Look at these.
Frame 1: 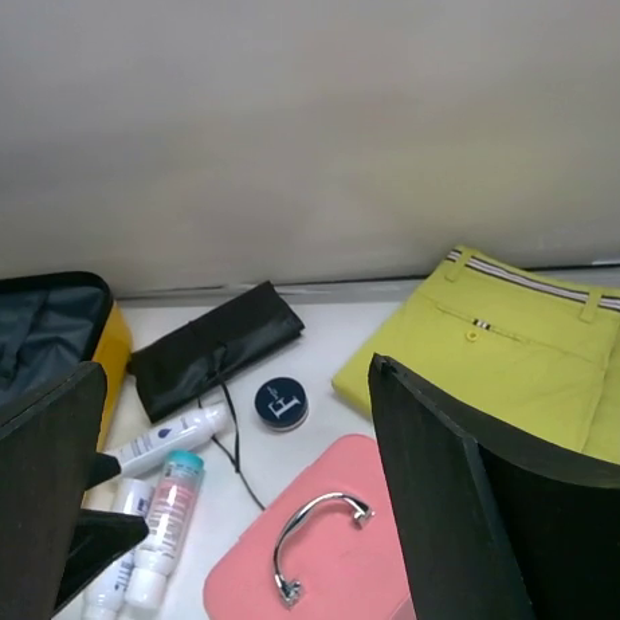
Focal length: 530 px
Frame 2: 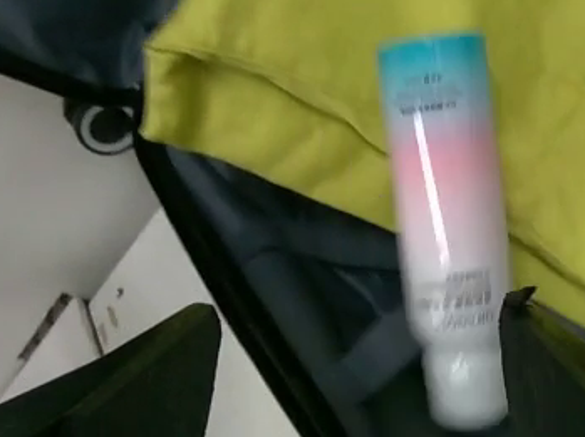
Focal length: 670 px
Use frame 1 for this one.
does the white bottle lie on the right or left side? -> left
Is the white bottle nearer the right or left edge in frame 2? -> right
